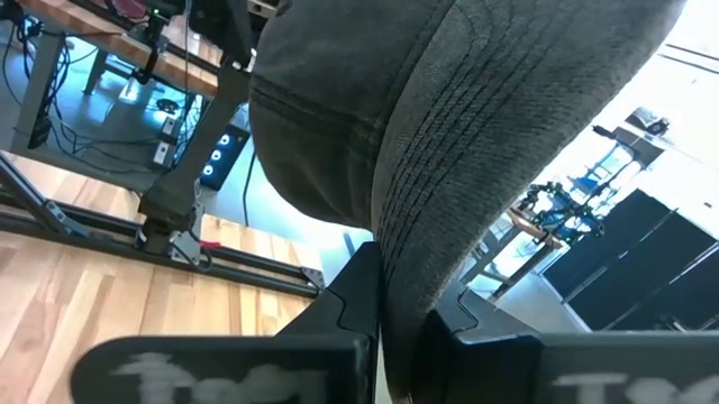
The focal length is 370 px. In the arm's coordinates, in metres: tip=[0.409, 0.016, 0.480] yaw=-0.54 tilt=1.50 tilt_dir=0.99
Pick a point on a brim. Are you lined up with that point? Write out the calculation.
Brim: pixel (433, 226)
Where the gripper would land if lowered straight down: below the picture
Error right in the picture ≈ -0.008 m
Error up in the picture ≈ -0.022 m (measured in the arm's xy plane; from this camera angle, the point appears above the landing spot)
Picture right, in the arm's axes = (cos(yaw), sin(yaw)) = (cos(-0.54), sin(-0.54)) = (0.858, -0.514)
Picture up, in the arm's axes = (-sin(yaw), cos(yaw)) = (0.514, 0.858)
Move = error right × picture right + error up × picture up = -0.008 × (0.858, -0.514) + (-0.022) × (0.514, 0.858) = (-0.018, -0.015) m
Goal = tip + move = (0.409, 0.016) + (-0.018, -0.015) = (0.391, 0.001) m
Length of the move = √((-0.018)² + (-0.015)²) = 0.023 m
Lined up (within 0.02 m)? 0.023 ≥ 0.02, so no
